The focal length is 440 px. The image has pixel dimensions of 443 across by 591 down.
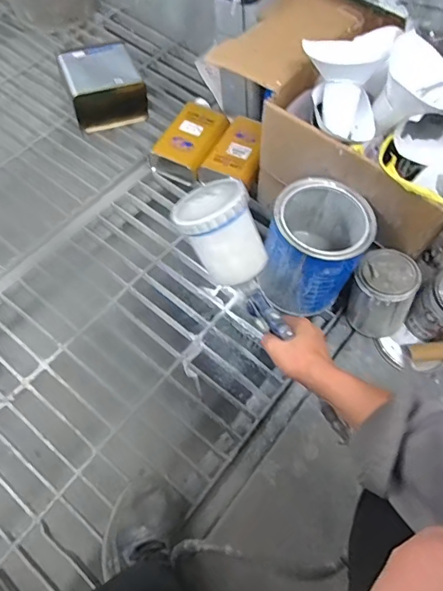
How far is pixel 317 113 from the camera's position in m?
0.742

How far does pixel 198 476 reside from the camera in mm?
731

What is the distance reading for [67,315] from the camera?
84.4cm

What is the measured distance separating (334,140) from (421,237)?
214mm

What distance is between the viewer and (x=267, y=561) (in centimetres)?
67.9

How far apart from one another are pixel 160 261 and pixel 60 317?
0.743ft

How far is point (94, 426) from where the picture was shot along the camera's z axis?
75.0 centimetres

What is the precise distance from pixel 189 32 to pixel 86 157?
52.5 cm

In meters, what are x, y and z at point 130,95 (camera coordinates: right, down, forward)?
(-0.208, -0.456, 1.016)

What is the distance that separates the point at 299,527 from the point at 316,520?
2.9cm

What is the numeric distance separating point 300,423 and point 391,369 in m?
0.207

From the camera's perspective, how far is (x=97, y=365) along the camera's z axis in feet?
2.631

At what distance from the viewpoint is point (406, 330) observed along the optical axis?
34.08 inches

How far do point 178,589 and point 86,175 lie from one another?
0.822 m

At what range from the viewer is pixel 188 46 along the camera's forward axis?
1.280 metres

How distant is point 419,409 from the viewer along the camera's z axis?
17.41 inches

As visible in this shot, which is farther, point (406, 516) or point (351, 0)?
point (351, 0)

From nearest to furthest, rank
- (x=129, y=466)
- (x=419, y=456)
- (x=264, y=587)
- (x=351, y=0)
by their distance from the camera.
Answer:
(x=419, y=456) → (x=264, y=587) → (x=129, y=466) → (x=351, y=0)

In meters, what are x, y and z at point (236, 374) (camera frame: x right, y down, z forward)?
(0.027, 0.144, 0.808)

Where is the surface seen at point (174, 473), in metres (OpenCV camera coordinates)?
(-0.078, 0.294, 0.733)

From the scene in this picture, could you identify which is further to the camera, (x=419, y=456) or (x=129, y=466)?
(x=129, y=466)

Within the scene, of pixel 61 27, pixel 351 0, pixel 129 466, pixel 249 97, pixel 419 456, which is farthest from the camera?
pixel 61 27
